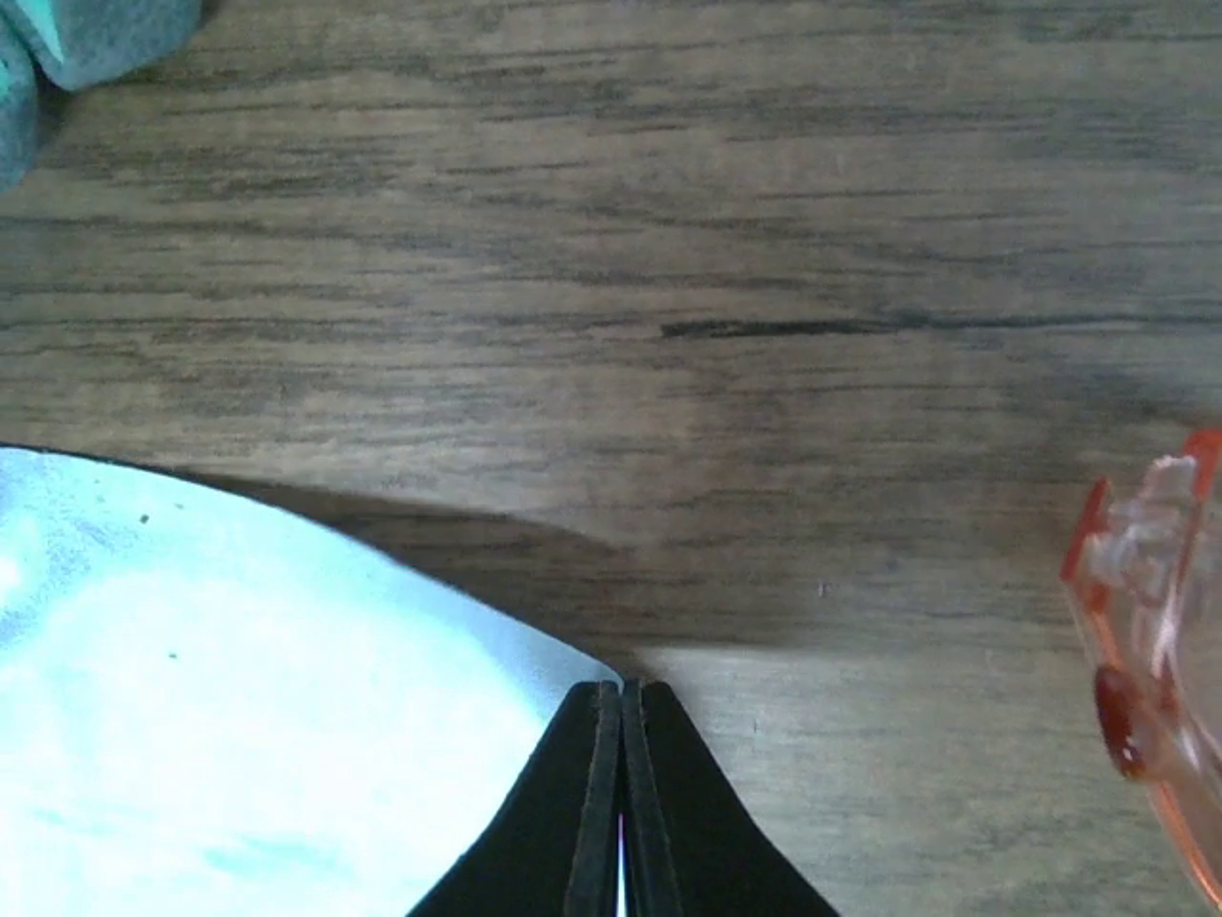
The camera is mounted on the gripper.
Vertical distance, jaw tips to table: 16 millimetres
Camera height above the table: 96 millimetres
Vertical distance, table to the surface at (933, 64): 0 millimetres
